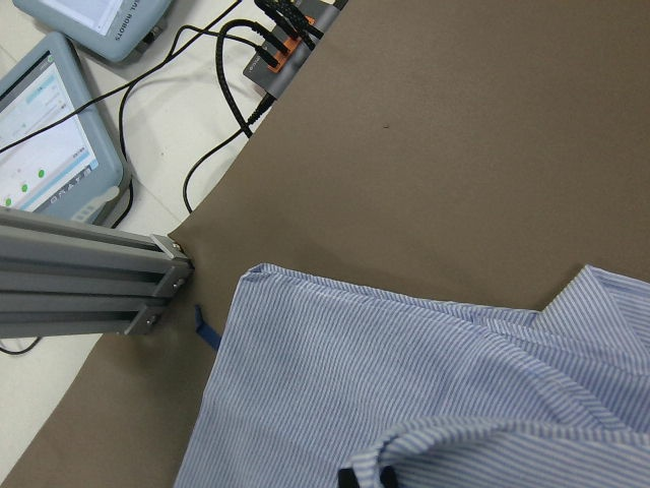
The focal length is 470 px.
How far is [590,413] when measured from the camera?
9.17 inches

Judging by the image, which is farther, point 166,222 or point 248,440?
point 166,222

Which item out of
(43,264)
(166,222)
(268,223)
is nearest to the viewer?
(43,264)

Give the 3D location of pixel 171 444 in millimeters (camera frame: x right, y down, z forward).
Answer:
(-108, 141, 327)

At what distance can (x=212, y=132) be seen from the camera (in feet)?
1.558

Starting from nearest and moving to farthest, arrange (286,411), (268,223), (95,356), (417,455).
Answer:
1. (417,455)
2. (286,411)
3. (268,223)
4. (95,356)

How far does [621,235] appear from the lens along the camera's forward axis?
249mm

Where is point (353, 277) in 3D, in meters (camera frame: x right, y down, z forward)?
(0.017, 0.022, 0.298)

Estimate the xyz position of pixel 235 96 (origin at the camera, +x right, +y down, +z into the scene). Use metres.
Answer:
(-0.091, -0.146, 0.469)

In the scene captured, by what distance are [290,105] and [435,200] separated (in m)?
0.123

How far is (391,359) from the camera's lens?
0.886ft

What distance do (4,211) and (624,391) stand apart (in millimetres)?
316

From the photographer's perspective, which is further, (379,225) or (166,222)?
(166,222)

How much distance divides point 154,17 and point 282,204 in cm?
30.2

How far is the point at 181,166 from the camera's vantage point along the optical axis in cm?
48.4

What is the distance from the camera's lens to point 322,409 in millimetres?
284

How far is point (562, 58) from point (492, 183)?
0.270 feet

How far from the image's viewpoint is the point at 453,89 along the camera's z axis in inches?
11.51

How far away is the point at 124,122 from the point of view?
518 mm

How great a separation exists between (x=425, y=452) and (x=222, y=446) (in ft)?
0.583

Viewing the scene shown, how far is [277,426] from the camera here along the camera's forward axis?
0.967 ft

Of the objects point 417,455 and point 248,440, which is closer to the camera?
point 417,455

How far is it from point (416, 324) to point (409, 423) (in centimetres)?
10.0
